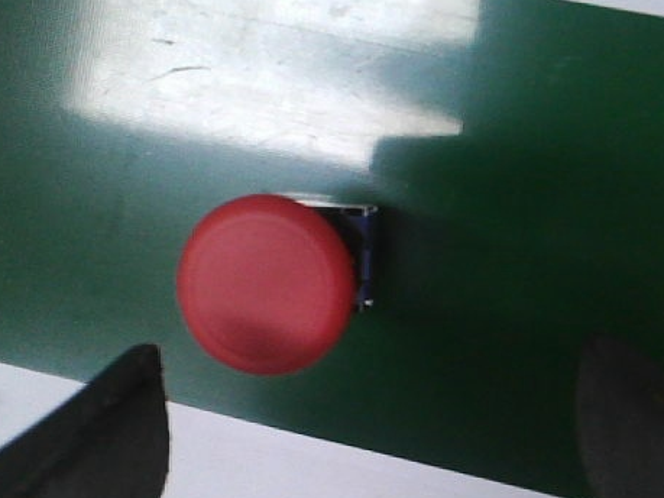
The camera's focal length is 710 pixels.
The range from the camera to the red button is 14.0 centimetres.
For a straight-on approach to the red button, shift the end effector 2.3 centimetres to the left and 0.8 centimetres up.
